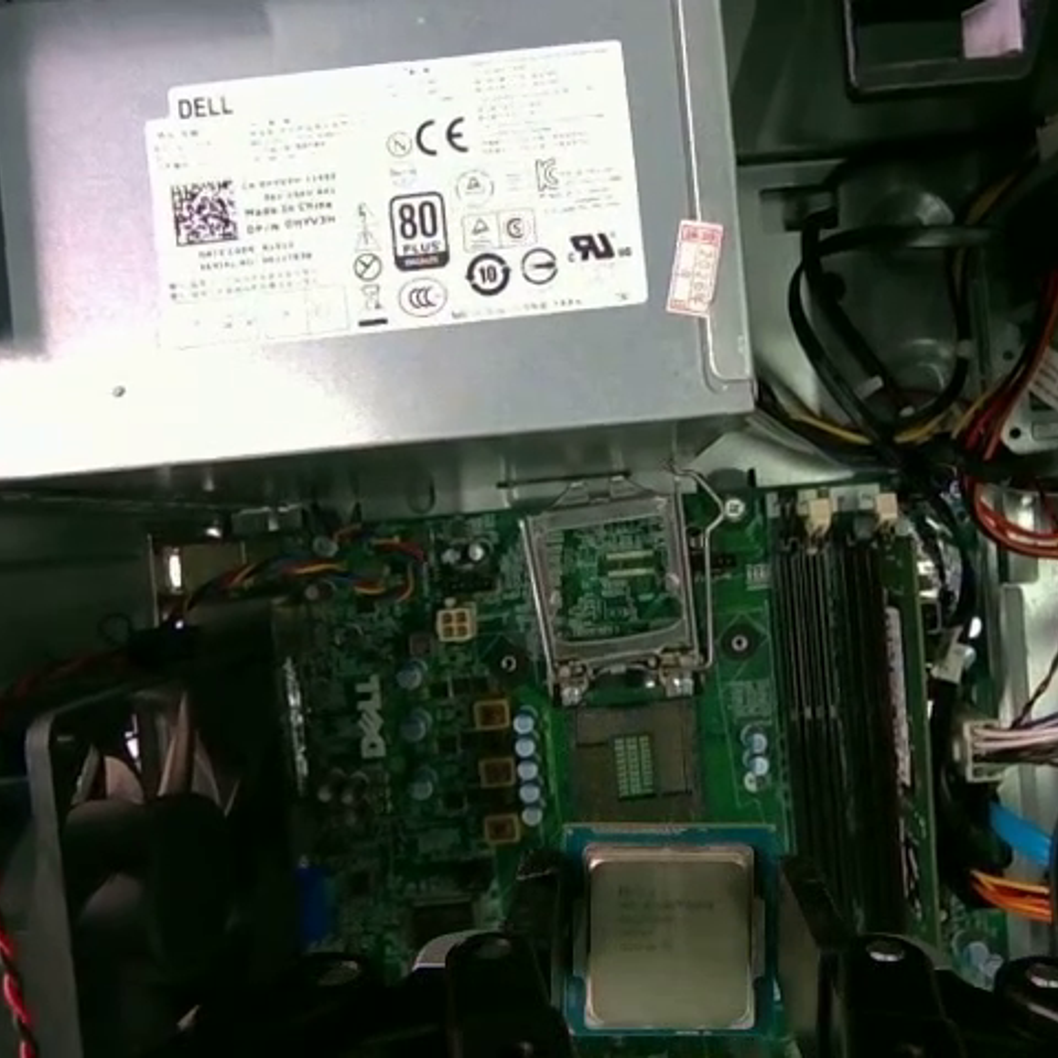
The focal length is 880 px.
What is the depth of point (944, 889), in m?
0.274
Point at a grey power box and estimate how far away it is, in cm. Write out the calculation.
Pixel: (309, 225)
Opposite edges: (4, 243), (732, 191)
Apparent size = sqrt((732 - 4)**2 + (243 - 191)**2) = 730 px
Actual size ~ 11.7 cm
Depth = focal length * actual size / apparent size = 880 * 11.7 / 730 = 14.1 cm
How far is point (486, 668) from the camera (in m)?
0.280
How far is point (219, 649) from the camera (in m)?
0.211
